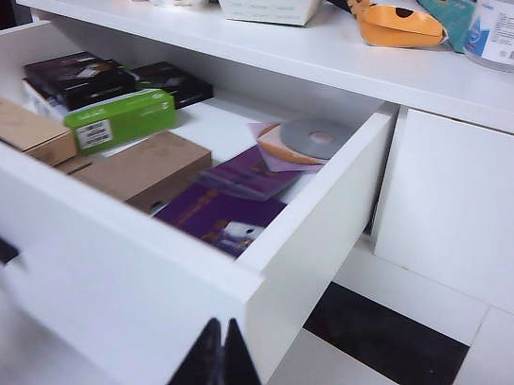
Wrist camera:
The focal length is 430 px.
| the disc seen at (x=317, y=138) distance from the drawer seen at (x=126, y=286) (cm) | 37 |
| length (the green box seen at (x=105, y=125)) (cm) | 13 |
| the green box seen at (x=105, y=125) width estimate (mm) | 54 |
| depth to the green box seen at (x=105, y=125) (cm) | 54 |
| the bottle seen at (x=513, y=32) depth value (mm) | 406 |
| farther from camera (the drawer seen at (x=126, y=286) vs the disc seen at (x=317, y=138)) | disc |
